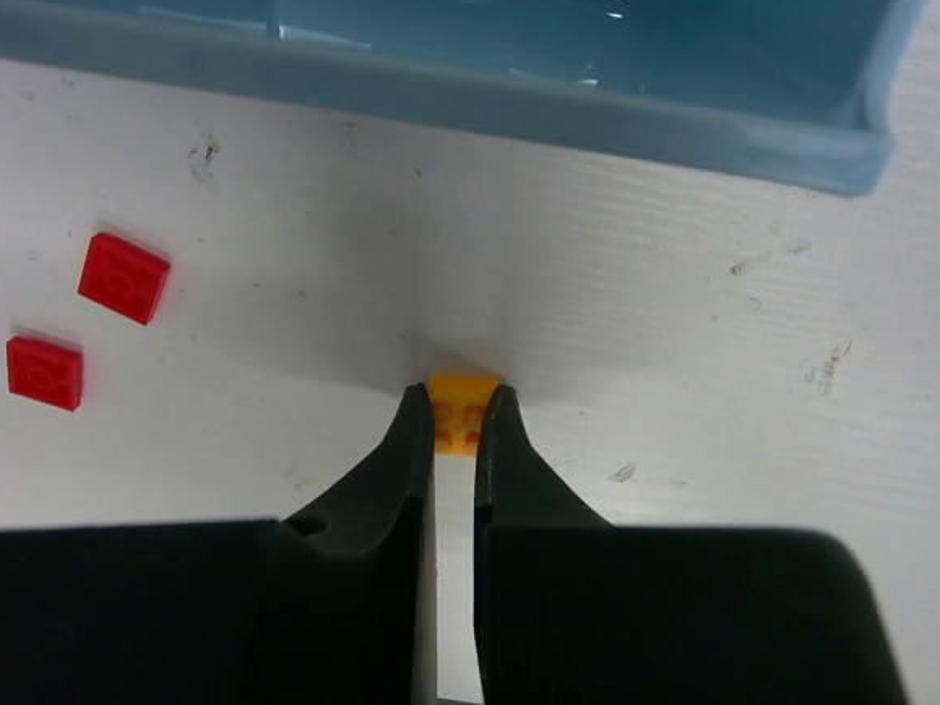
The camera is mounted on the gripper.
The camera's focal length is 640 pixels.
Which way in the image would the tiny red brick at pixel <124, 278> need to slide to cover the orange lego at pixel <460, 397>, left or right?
right
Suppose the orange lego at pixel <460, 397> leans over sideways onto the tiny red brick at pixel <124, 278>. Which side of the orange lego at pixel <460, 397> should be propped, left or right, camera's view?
left
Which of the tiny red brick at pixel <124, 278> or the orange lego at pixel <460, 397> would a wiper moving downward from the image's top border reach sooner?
the tiny red brick
